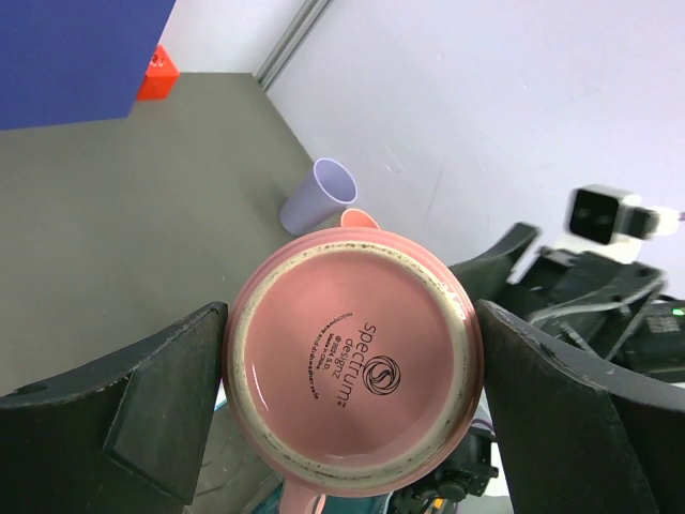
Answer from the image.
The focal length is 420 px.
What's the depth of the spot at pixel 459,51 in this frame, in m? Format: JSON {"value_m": 0.695}
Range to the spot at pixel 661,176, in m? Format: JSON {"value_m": 0.603}
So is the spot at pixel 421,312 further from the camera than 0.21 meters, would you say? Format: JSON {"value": false}
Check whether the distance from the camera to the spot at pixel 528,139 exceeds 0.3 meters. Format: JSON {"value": true}
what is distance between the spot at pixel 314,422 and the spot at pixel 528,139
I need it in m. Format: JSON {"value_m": 0.679}
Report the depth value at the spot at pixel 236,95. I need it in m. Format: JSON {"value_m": 0.818}
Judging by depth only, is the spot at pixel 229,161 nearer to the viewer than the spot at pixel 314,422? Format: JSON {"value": false}
